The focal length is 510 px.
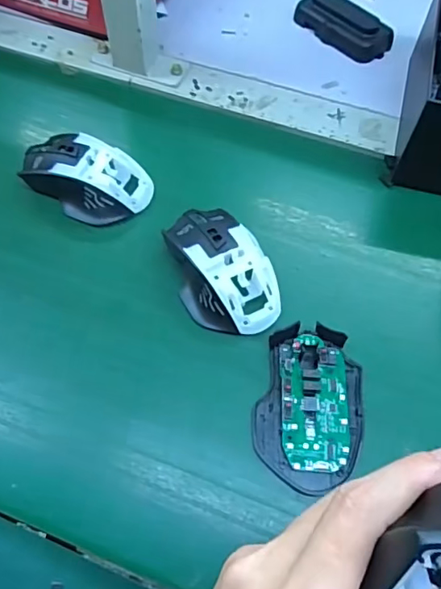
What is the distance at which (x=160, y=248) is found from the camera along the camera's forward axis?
0.418m

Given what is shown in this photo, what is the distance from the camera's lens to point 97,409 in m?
0.358

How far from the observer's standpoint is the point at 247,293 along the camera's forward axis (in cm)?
39.1

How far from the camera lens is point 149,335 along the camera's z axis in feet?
1.274

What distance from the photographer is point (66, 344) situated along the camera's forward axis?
38.2 cm

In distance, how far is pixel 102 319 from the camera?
0.394 meters

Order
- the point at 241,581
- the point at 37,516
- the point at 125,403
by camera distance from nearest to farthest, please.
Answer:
the point at 241,581 < the point at 37,516 < the point at 125,403

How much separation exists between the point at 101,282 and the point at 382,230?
0.244 m

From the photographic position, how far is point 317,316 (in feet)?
1.274

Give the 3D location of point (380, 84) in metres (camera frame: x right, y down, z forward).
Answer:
(0.161, -0.212, 0.537)

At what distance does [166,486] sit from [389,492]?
0.686 feet

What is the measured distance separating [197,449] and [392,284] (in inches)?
7.99

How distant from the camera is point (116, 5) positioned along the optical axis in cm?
46.9

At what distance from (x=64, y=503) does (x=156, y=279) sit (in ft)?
0.581

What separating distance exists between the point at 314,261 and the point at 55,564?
28.5 centimetres

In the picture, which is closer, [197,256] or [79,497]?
[79,497]

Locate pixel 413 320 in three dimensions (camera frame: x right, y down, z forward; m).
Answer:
(0.148, 0.020, 0.396)

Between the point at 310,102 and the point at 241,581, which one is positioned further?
the point at 310,102

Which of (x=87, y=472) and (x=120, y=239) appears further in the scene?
(x=120, y=239)

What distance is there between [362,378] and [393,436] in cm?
4.5

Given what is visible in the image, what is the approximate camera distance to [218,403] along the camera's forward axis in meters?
0.361

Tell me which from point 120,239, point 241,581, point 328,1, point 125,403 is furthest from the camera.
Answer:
point 328,1

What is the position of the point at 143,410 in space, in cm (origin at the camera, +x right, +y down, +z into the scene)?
(-5.5, 8.3, 35.9)
